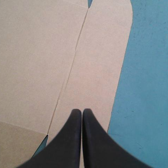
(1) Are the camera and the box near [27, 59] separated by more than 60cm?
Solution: nope
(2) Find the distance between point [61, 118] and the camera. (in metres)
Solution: about 0.312m
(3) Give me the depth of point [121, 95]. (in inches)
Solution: about 13.3in
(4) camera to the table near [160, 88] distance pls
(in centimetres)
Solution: about 35.2cm
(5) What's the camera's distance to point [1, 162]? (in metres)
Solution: about 0.283m
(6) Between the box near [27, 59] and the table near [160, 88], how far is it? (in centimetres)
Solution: about 26.7cm
